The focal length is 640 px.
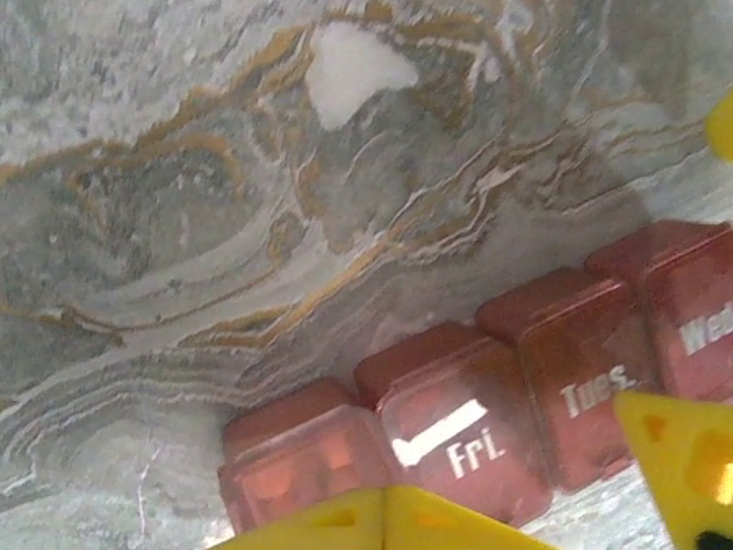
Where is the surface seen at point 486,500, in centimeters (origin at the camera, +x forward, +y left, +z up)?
(12.1, -2.3, -4.3)

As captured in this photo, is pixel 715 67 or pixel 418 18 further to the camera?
pixel 715 67

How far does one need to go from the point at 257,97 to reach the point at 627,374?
0.294 feet

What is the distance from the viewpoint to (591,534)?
161mm

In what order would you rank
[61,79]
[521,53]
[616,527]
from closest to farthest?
[61,79], [521,53], [616,527]

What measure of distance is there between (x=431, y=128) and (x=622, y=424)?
0.222 ft

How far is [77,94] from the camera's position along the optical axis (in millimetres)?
109

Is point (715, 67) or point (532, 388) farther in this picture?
point (715, 67)

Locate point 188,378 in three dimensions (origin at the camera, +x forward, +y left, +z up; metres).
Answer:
(0.123, 0.034, -0.020)

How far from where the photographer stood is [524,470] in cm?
12.3

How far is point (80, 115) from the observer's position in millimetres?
110

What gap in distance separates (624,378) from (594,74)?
65 millimetres

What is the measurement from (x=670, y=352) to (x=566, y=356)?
24 millimetres

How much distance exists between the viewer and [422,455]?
11.7cm

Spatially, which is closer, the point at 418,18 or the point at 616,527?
the point at 418,18

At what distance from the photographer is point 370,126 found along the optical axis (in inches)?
4.93

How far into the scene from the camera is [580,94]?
0.452ft

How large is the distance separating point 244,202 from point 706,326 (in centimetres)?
9.7

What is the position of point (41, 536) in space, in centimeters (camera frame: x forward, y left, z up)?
(12.0, 6.1, -4.9)

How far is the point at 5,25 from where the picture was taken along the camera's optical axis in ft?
0.34

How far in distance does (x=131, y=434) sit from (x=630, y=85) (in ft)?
0.42

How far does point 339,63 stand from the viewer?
0.12 meters

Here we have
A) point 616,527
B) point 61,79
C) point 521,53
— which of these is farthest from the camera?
point 616,527
